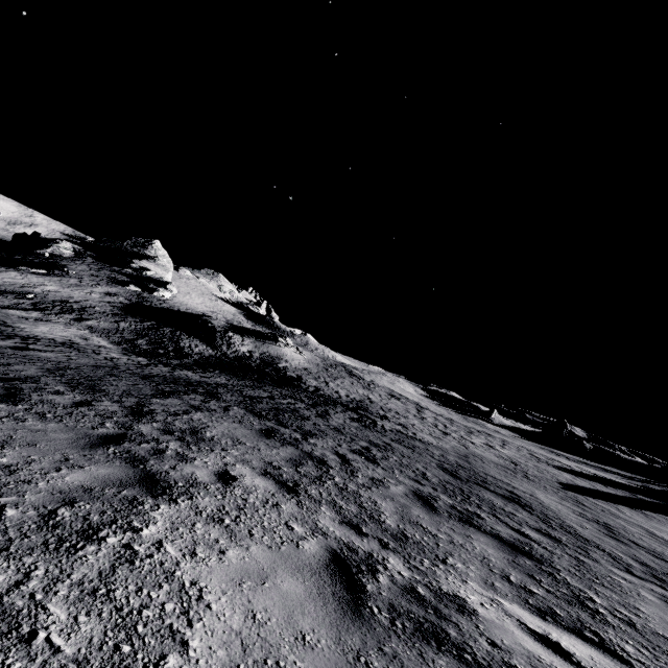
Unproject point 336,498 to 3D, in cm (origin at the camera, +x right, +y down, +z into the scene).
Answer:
(4, 276, 560)

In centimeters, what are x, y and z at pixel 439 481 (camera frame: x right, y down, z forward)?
(283, 394, 891)

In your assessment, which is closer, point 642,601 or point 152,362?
point 642,601

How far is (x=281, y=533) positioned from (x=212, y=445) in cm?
331

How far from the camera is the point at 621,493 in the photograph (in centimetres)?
1955

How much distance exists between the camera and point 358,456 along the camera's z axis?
9039mm

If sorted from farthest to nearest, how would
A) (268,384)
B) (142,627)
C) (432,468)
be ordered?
(268,384) → (432,468) → (142,627)

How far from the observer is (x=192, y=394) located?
11.7 metres

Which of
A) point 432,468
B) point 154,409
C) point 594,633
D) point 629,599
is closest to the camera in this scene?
point 594,633

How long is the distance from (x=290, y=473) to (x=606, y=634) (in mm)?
4652

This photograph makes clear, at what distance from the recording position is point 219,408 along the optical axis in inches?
408

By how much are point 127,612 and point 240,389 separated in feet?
48.1

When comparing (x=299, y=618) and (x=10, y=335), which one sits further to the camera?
(x=10, y=335)

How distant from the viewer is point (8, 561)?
7.18ft

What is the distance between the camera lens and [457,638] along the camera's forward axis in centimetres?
276

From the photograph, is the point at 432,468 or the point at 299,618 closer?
the point at 299,618

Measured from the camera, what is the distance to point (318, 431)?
10.9m

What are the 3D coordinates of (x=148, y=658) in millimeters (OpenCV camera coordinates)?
(-999, 1747, 1801)

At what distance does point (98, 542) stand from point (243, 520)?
151 centimetres

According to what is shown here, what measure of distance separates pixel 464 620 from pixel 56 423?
6.17 meters

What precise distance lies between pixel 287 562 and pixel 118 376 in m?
10.9

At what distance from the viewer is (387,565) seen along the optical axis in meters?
3.84

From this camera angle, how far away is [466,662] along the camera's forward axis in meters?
2.48
